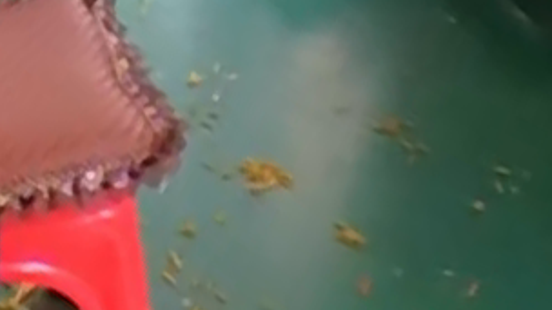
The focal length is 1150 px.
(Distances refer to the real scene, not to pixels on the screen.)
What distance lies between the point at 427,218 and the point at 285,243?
0.218 metres

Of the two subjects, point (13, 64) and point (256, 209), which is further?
point (256, 209)

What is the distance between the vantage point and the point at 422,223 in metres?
1.696

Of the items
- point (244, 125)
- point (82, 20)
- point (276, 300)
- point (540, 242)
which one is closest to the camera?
point (82, 20)

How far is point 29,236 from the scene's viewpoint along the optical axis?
107.8 centimetres

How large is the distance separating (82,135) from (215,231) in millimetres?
623

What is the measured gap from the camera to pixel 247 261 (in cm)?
158.5

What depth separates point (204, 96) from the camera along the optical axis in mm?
1961

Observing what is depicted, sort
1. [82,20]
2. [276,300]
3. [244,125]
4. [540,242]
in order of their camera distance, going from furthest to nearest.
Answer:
[244,125] > [540,242] > [276,300] > [82,20]

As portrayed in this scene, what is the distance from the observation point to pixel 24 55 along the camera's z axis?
1086mm

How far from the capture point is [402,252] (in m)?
1.650

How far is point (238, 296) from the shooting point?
5.019ft

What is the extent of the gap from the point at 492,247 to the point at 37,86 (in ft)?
2.727

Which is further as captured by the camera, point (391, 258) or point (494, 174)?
point (494, 174)

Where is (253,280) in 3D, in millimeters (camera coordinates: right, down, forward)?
(-31, 169, 1560)

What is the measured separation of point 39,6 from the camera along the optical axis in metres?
1.151

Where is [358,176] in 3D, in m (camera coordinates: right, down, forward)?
(0.127, 0.034, 1.786)

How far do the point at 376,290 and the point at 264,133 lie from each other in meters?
0.429

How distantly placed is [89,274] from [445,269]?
64.5cm

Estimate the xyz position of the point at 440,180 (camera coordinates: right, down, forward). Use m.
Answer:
(0.254, 0.039, 1.790)

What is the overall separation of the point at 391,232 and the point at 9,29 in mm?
757

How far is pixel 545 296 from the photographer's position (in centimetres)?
160.6

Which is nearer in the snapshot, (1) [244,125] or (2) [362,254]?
(2) [362,254]
